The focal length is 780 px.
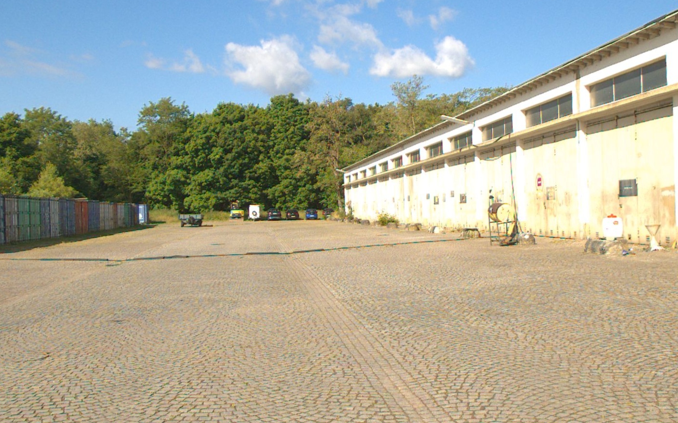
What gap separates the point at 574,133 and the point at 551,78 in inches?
88.7

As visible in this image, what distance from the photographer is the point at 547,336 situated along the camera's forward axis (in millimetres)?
8609

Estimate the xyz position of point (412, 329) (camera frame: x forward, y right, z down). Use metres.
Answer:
(9.72, 0.92, 1.41)

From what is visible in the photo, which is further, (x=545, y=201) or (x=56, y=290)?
(x=545, y=201)

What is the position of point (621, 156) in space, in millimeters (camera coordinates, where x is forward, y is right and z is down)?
(22890, 8353, -1538)

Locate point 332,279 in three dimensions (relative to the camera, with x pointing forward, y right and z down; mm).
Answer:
(17255, -132, 1448)

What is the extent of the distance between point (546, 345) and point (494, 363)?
0.97m

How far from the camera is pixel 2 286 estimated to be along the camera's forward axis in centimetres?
1833

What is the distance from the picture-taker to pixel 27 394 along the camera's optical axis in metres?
6.60

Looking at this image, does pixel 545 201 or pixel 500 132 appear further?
pixel 500 132

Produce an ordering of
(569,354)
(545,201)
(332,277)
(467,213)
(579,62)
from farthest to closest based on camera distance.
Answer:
(467,213), (545,201), (579,62), (332,277), (569,354)

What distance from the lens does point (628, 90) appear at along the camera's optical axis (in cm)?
2264

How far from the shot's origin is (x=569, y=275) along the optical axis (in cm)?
1478

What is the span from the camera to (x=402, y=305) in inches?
478

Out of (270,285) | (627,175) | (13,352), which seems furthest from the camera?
(627,175)

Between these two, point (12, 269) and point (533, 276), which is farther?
point (12, 269)

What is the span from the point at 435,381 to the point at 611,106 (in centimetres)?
1790

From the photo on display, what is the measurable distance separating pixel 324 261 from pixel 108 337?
570 inches

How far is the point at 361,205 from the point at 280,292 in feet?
212

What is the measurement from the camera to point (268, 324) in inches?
413

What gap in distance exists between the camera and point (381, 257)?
77.5 feet

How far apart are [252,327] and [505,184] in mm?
25079

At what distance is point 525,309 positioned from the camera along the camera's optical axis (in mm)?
10671
